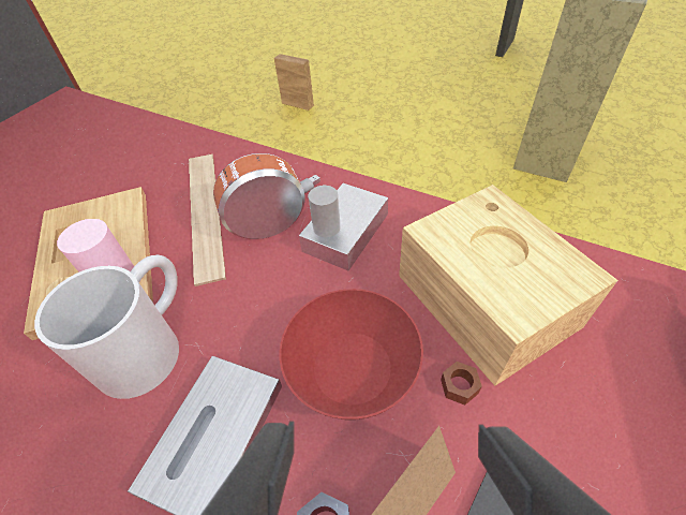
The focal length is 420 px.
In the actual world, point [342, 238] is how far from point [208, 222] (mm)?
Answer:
156 mm.
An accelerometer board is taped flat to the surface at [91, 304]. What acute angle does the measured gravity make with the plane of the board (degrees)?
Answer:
0°.
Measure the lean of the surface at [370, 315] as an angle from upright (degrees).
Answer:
36°.
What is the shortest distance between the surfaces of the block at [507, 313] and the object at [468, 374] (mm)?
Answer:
9 mm.
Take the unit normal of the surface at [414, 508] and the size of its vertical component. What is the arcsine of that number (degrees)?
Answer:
22°.
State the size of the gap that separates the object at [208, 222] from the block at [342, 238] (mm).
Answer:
77 mm.
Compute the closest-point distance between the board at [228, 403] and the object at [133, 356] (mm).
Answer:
32 mm.
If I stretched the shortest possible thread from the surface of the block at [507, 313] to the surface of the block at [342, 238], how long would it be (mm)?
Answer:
45 mm.
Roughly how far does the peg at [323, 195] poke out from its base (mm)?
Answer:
42 mm.
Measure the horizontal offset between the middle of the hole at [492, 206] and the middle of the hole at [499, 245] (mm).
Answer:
45 mm.
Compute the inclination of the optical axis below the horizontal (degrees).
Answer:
50°.
